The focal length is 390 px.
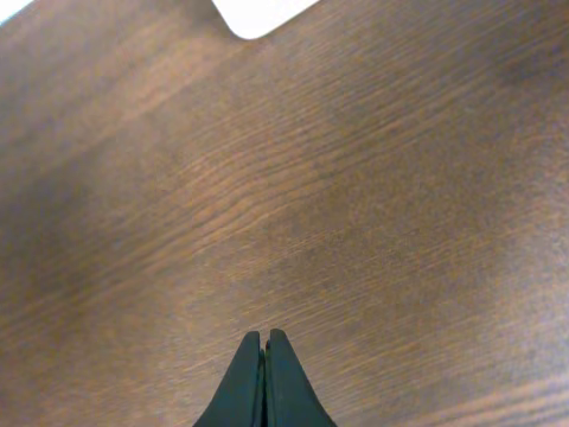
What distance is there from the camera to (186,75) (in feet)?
0.84

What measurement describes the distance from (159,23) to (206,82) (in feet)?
0.21

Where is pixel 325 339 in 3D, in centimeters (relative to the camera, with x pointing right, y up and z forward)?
(2.2, -6.9, 21.0)

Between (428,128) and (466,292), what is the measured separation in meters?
0.09

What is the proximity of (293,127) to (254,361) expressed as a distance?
0.576 ft

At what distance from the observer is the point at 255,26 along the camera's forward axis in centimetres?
24.4

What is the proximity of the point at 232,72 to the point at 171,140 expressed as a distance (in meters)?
0.06

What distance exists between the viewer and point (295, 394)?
0.208 ft

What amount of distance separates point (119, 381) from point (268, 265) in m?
0.12

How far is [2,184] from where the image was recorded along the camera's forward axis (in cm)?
28.3

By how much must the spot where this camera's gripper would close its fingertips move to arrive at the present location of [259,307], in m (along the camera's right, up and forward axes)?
(-0.010, -0.020, 0.126)

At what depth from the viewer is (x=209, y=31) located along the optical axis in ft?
0.84

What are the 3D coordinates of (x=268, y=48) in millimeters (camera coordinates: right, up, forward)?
(-10, 104, 242)

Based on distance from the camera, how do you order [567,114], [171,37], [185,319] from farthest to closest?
[171,37] > [185,319] > [567,114]

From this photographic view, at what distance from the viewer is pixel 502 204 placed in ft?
0.65

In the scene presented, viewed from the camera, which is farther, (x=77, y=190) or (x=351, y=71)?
(x=77, y=190)

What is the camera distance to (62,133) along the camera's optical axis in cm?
27.5

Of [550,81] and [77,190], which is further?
[77,190]

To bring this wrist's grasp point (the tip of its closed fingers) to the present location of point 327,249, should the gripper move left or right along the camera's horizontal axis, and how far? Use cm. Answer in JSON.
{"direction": "right", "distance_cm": 2.9}

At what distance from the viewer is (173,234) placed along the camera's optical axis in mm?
241

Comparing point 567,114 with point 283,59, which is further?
point 283,59

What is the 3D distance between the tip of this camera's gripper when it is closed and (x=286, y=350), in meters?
0.02

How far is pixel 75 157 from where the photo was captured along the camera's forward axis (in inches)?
10.59

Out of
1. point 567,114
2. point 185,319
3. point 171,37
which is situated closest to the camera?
point 567,114

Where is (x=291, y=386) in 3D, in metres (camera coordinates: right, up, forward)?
(0.001, -0.030, 0.066)

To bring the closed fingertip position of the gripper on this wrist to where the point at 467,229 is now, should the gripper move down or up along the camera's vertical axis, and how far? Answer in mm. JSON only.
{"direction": "up", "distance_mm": 26}

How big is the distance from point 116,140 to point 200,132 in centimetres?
6.4
